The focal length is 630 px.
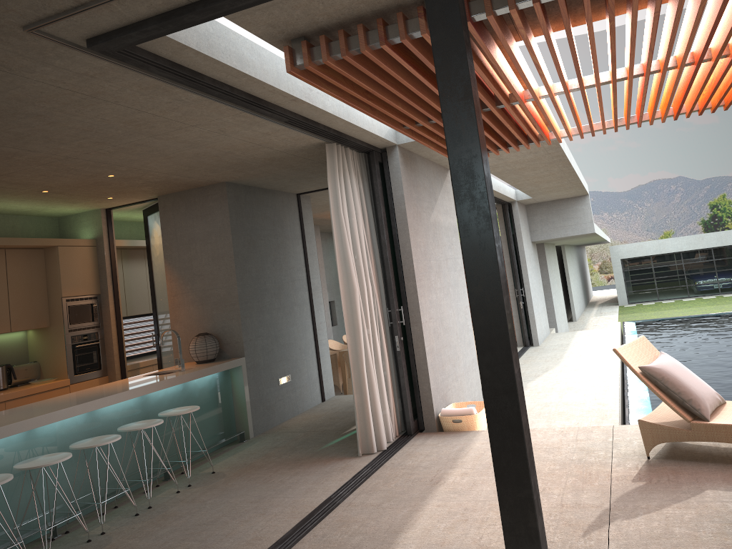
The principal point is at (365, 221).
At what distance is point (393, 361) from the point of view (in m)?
6.54

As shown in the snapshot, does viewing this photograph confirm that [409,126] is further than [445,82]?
Yes

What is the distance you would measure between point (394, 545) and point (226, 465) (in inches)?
109

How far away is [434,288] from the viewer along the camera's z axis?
7109 mm

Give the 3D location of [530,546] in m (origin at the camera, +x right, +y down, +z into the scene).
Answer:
(0.56, 1.10, 2.14)

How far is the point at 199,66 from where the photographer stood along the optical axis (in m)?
3.74

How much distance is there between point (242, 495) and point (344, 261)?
2187 millimetres

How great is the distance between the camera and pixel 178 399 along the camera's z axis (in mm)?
6342

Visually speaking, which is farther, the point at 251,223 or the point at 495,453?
the point at 251,223

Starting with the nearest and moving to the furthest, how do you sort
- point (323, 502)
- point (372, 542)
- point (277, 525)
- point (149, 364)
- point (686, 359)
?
point (372, 542) < point (277, 525) < point (323, 502) < point (149, 364) < point (686, 359)

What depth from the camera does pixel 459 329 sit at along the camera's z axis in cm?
781

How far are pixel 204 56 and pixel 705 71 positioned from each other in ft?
12.2

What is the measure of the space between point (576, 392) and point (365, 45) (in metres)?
7.01

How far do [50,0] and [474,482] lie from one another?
13.6 ft

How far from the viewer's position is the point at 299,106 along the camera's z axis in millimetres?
4825

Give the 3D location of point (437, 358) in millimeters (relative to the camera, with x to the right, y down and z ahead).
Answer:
(762, 1467, 6766)

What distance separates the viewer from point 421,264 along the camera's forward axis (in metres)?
6.77

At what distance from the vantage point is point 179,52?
350 centimetres

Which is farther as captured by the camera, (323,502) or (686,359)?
(686,359)

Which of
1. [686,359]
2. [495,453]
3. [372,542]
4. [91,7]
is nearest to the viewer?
[495,453]

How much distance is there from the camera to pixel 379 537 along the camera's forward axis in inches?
155

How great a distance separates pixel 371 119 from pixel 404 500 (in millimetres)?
3324

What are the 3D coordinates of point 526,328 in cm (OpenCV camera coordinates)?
(356, 237, 1400)
